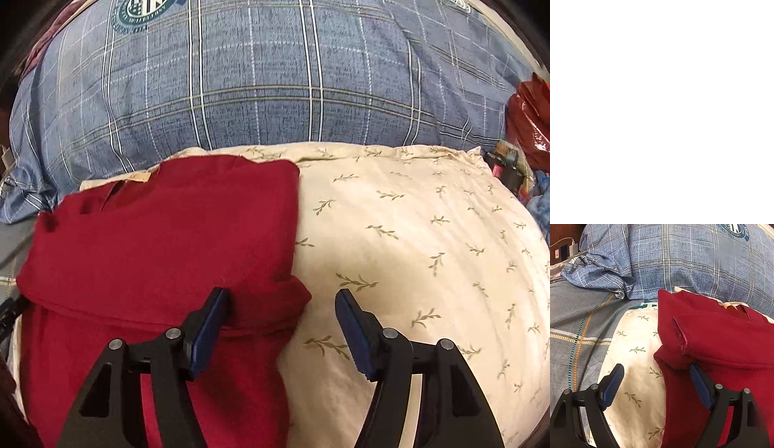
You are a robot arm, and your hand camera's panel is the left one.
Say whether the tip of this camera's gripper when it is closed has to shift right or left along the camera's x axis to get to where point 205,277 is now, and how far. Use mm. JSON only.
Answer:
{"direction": "left", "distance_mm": 44}

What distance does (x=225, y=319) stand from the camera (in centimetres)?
10.4

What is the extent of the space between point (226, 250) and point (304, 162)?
16.0 cm

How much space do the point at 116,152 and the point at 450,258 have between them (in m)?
0.44

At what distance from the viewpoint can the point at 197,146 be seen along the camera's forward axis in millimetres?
265

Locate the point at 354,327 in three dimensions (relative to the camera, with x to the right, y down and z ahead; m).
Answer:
(0.033, 0.040, 0.082)

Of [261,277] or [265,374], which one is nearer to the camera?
[265,374]

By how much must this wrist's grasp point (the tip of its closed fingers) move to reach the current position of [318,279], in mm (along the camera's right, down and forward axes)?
(25, -8, 7)

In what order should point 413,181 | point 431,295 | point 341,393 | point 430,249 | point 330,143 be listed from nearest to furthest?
point 341,393
point 431,295
point 430,249
point 413,181
point 330,143

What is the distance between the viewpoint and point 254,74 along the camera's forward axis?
21.3 centimetres

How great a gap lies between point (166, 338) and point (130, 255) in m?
0.09

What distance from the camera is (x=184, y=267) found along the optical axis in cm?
12.1

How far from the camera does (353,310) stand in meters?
0.09

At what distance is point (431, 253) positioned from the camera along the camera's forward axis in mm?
138

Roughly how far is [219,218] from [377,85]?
27.3cm

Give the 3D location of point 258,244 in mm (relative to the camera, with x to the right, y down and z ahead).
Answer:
(-13, 6, 128)

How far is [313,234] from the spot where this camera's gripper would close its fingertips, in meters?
0.06

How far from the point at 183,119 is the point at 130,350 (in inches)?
10.95

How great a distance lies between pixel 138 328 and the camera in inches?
4.08

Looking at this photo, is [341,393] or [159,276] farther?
[159,276]

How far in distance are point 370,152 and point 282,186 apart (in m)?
0.16

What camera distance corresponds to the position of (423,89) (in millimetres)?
202

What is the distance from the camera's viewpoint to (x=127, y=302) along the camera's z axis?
0.11 m

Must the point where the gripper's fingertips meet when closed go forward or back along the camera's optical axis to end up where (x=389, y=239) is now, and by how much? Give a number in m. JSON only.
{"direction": "forward", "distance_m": 0.021}

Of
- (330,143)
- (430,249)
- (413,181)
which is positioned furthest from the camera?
(330,143)

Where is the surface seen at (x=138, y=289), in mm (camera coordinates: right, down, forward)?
(-93, 35, 114)

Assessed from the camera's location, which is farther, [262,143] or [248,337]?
[262,143]
